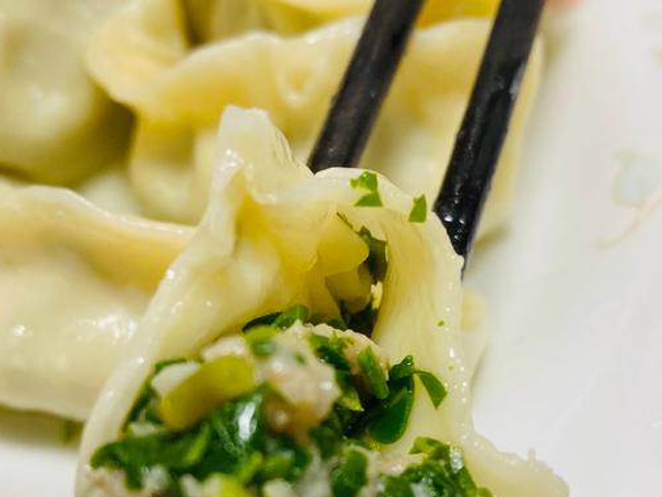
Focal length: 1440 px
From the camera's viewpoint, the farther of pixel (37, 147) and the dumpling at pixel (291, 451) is pixel (37, 147).
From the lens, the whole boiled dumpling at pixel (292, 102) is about 197 mm away.
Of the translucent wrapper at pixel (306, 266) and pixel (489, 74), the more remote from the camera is pixel (489, 74).
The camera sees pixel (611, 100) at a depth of 192 mm.
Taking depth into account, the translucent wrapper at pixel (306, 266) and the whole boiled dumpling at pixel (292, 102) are 67 mm apart.
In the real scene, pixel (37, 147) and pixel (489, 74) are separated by 70 mm, point to point.
